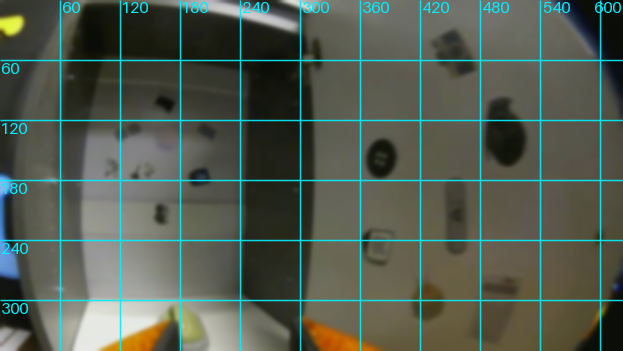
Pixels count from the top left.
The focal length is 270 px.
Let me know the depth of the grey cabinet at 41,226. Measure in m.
Roughly 0.174m.
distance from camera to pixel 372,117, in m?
Roughly 0.294m.
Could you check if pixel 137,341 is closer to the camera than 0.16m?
Yes.
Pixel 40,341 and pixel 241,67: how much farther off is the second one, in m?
Roughly 0.471m.
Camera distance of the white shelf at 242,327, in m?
Roughly 0.391m.
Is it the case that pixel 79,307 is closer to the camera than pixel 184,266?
Yes.
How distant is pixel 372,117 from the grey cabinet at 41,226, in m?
Roughly 0.400m.
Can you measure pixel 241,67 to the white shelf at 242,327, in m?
Roughly 0.637m.
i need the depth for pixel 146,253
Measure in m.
Roughly 0.445m.
